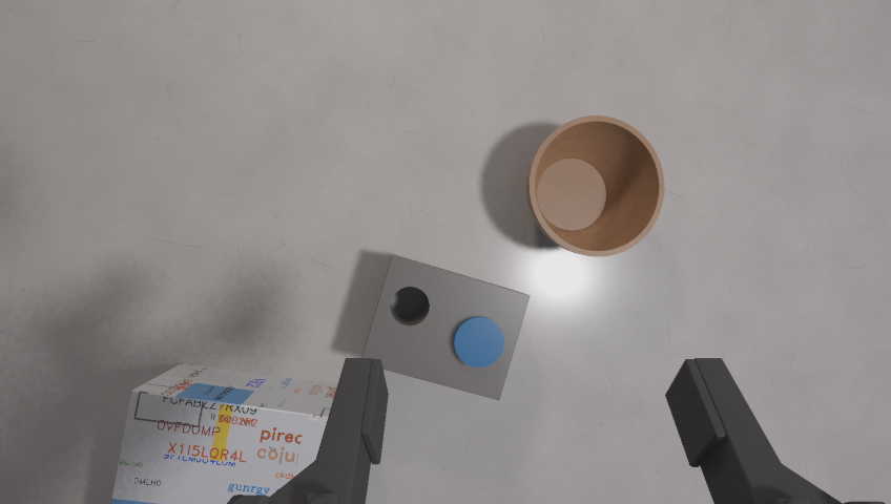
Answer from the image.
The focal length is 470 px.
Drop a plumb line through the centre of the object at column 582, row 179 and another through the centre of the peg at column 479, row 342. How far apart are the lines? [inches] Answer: Approx. 6.0 in
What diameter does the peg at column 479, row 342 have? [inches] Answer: Approx. 1.5 in
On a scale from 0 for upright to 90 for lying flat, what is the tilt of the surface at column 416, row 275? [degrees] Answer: Approx. 90°
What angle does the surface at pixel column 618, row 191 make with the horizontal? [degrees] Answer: Approx. 63°
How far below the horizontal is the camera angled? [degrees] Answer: Approx. 83°
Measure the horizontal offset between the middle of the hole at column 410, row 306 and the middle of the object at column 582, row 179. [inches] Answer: Approx. 6.8 in
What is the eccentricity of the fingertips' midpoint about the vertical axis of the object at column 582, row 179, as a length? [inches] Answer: Approx. 5.9 in
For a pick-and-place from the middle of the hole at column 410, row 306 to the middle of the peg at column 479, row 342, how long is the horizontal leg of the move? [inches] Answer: Approx. 2.3 in
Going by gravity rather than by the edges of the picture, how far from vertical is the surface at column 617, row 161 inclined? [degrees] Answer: Approx. 23°
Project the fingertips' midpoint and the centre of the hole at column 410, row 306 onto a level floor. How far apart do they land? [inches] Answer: Approx. 0.9 in
